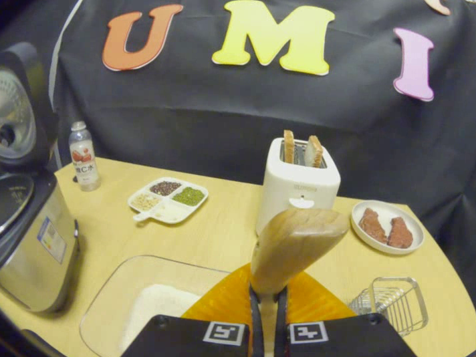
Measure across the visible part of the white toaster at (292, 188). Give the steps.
True size: about 11.7 cm
Opposite edges: (262, 184), (335, 196)
Size in pixels = sqrt((335 - 262)^2 + (196 - 184)^2) = 74 px
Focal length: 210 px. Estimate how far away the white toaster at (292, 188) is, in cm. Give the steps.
Distance from the camera = focal length * true size / size in pixels = 210 * 11.7 / 74 = 33.2 cm
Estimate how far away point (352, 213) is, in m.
0.467
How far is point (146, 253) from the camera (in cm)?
30.8
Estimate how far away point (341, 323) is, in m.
0.062
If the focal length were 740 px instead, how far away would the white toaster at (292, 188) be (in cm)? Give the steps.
Distance from the camera = focal length * true size / size in pixels = 740 * 11.7 / 74 = 117.0 cm
